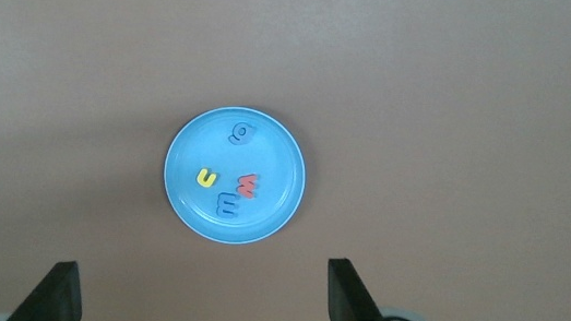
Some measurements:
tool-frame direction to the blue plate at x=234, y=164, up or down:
down
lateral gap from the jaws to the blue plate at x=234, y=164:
right 1.7 centimetres
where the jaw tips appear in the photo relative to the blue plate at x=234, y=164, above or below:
below
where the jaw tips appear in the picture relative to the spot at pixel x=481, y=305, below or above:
above
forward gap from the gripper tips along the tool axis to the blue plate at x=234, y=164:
44.2 centimetres
